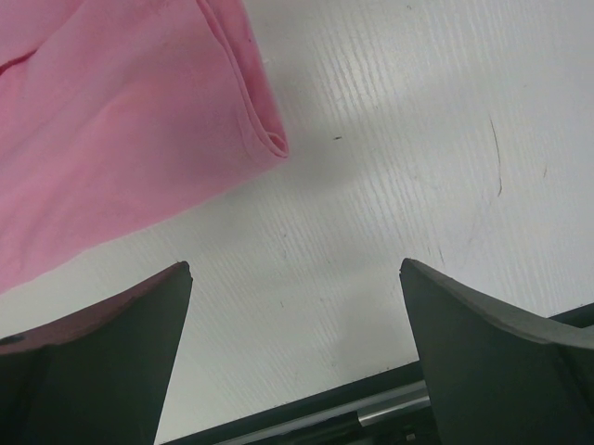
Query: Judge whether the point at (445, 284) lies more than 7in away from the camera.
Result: no
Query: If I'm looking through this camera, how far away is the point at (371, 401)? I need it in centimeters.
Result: 29.3cm
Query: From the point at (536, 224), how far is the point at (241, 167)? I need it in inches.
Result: 7.6in
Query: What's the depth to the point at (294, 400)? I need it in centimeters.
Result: 29.2cm
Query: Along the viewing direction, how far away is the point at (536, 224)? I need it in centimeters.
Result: 23.4cm
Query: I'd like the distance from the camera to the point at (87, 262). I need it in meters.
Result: 0.240m
